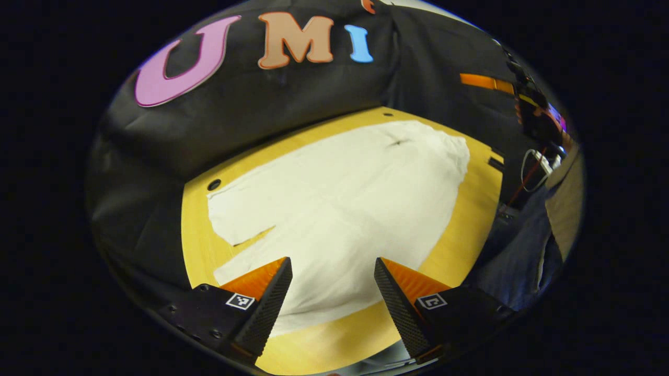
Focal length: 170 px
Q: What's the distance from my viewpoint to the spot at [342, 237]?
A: ~20.9cm
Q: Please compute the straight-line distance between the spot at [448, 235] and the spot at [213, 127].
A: ~56.9cm
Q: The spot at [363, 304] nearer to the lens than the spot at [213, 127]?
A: yes
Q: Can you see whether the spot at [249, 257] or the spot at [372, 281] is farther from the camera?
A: the spot at [249, 257]
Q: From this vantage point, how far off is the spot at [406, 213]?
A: ~22.7cm
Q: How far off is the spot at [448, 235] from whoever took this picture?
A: ~18.8cm
